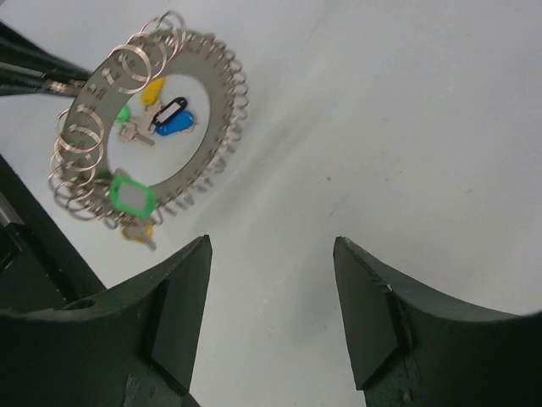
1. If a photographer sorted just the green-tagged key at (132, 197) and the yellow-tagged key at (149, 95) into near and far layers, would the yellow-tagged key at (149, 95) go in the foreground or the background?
the background
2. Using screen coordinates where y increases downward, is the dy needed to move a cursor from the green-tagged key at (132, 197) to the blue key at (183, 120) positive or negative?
negative
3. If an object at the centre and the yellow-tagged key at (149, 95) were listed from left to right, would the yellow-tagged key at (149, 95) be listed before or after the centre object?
before
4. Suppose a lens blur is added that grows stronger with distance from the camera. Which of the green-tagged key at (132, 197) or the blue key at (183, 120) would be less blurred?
the green-tagged key
